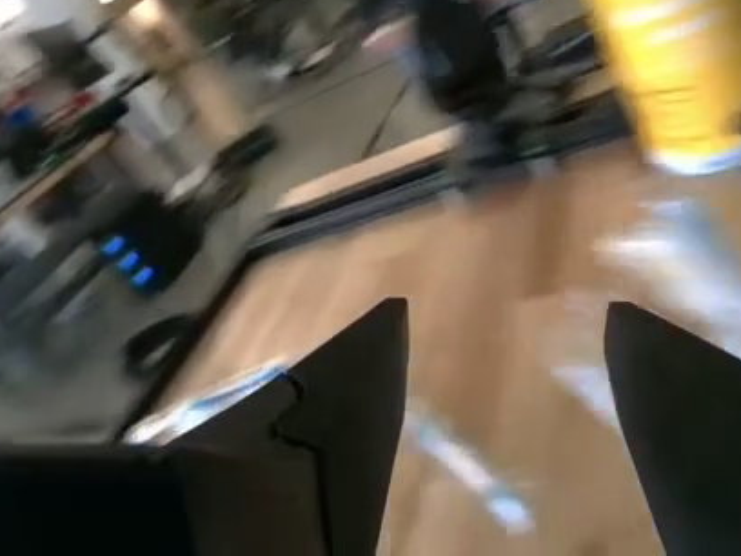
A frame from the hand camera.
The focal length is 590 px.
The left/right gap between the gripper fingers and the yellow container seen at x=678, y=28 measures 143 millimeters to the right.
In camera coordinates, the yellow container seen at x=678, y=28 has a depth of 399 millimeters.
